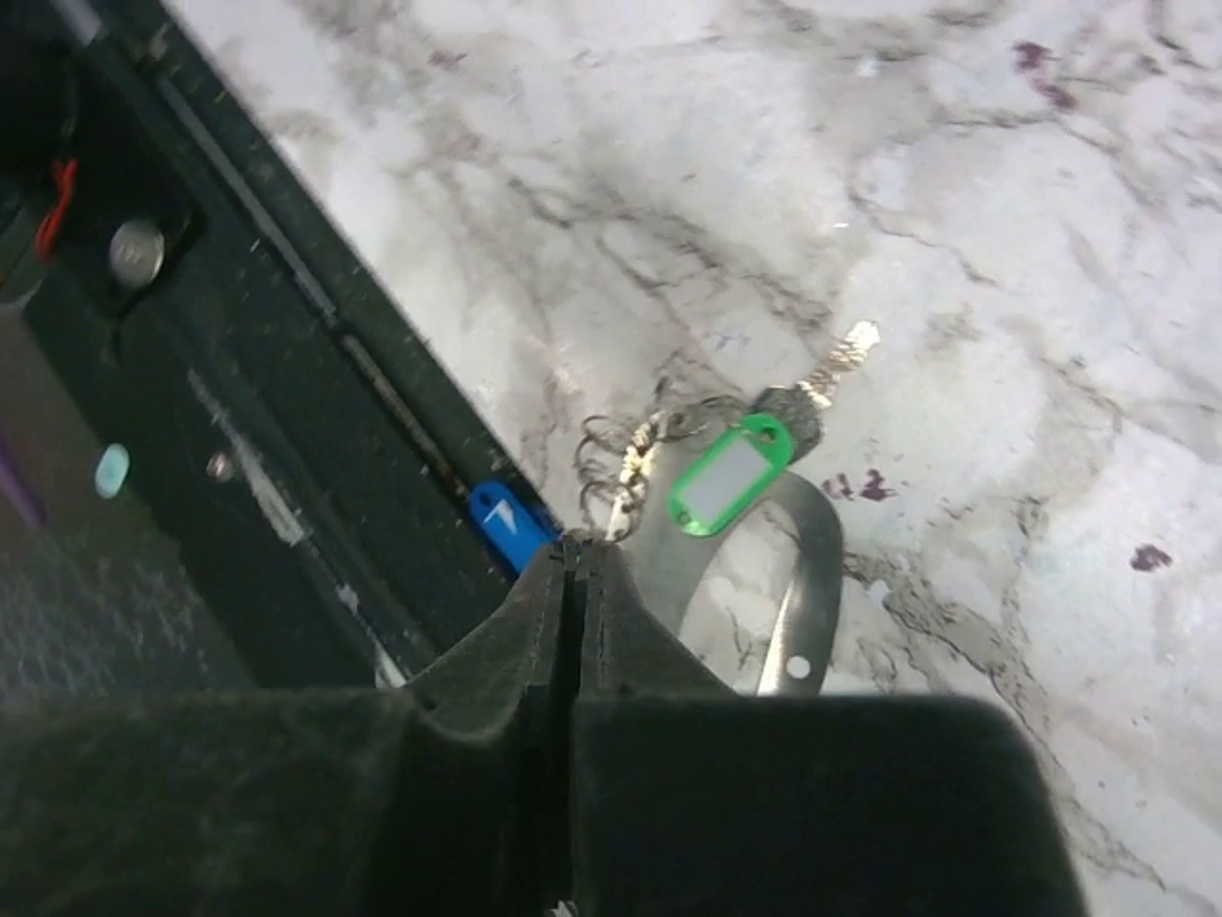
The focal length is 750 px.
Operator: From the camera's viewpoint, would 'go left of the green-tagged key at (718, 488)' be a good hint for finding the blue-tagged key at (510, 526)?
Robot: yes
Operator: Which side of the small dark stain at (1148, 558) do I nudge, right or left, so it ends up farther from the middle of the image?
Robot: left
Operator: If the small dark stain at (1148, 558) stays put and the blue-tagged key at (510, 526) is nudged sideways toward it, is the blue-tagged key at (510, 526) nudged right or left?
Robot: right
